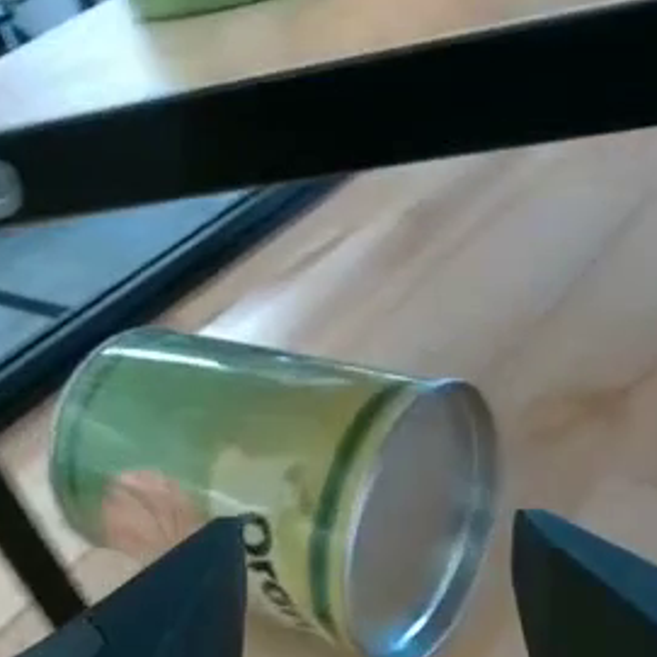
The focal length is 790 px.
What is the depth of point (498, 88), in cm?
7.8
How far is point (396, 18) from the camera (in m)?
0.088
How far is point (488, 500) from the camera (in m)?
0.213
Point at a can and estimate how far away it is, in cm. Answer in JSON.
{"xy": [357, 558], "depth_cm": 16.6}
